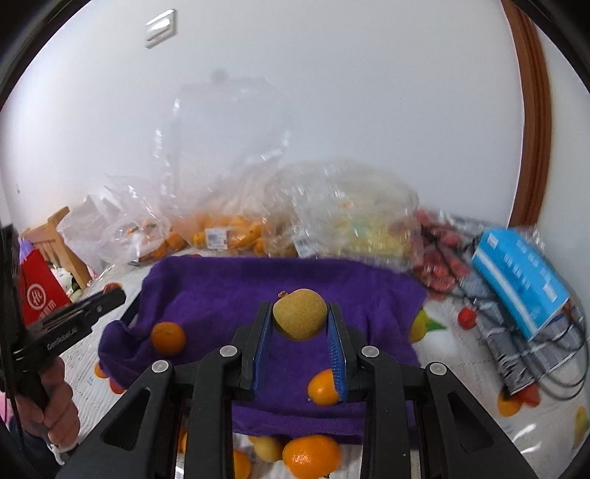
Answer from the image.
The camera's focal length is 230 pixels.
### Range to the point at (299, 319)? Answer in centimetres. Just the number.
10.5

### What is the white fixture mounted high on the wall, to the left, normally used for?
It looks like a wall switch, which is normally used to turn something such as a light on or off.

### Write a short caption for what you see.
Gripper holding a round fruit

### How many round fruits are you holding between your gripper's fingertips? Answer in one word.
One

